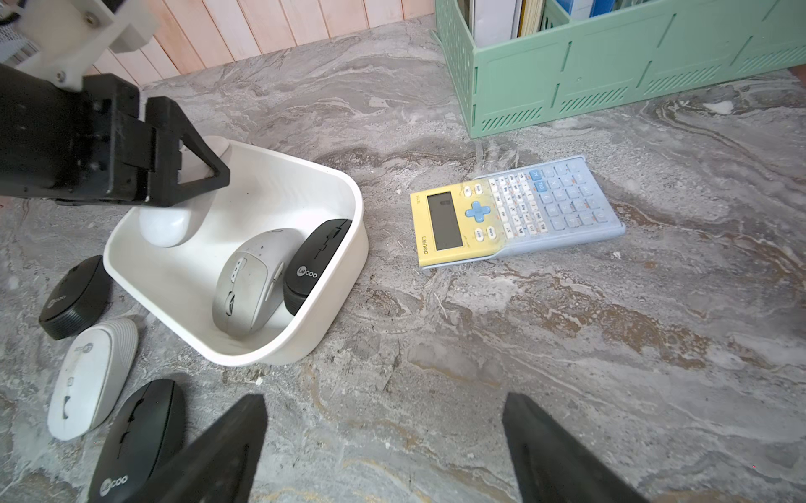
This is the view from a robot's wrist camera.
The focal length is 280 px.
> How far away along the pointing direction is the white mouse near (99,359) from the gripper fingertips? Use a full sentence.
The forward offset of the white mouse near (99,359) from the gripper's fingertips along the gripper's pointing direction is 0.125 m.
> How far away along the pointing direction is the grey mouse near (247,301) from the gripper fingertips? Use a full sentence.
The forward offset of the grey mouse near (247,301) from the gripper's fingertips along the gripper's pointing direction is 0.138 m.
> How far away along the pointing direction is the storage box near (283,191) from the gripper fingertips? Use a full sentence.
The forward offset of the storage box near (283,191) from the gripper's fingertips along the gripper's pointing direction is 0.251 m.
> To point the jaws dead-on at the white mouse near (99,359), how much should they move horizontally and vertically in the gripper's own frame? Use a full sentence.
To center the white mouse near (99,359) on the tool axis, the gripper moves 0.268 m to the left and 0.115 m down.
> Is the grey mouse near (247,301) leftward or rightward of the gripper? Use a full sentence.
With the gripper as reference, the grey mouse near (247,301) sits to the left.
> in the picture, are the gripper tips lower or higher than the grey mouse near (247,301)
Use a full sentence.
In the picture, the gripper tips appear lower than the grey mouse near (247,301).
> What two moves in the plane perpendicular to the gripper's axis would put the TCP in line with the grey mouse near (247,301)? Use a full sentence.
To center the grey mouse near (247,301) on the tool axis, the gripper moves 0.123 m to the left and 0.061 m down.
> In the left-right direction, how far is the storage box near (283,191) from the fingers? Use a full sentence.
Centering the tool tip on the storage box near (283,191) calls for a sideways translation of 0.120 m to the left.
